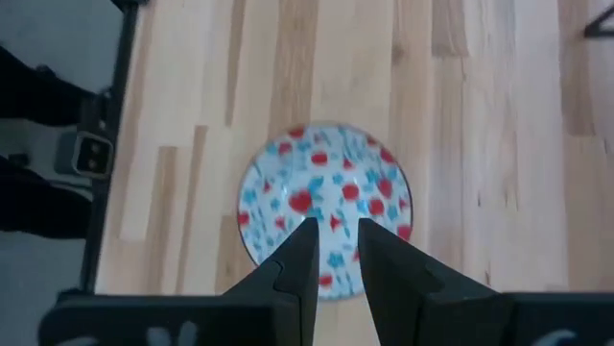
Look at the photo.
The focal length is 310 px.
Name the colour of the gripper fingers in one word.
Black
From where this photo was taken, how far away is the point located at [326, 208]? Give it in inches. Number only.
10.2
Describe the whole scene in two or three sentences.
A round white plate with red and blue patterns sits on a light wooden tabletop, seen from above. Two dark gripper fingers reach in from the bottom of the view. Dark objects and a grey floor are visible past the table's edge on the left.
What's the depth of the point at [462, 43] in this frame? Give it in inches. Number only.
13.5
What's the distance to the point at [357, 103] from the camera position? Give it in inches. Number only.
13.7
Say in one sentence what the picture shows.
A gripper is positioned above a wooden table holding a round, patterned dish.
